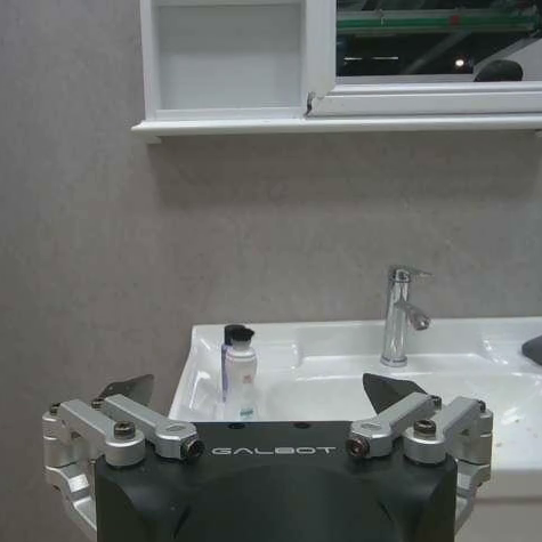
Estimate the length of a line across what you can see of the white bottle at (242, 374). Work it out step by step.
Actual size: about 3.9 cm
Endpoints: (226, 374), (256, 374)
Apparent size = 256 - 226 = 30 px
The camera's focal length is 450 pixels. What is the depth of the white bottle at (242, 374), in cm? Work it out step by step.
Depth = focal length * actual size / apparent size = 450 * 3.9 / 30 = 58.5 cm
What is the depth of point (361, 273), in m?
0.906
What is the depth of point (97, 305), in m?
0.915
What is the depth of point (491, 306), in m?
0.921
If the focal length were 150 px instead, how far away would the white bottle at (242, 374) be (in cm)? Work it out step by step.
Depth = focal length * actual size / apparent size = 150 * 3.9 / 30 = 19.5 cm
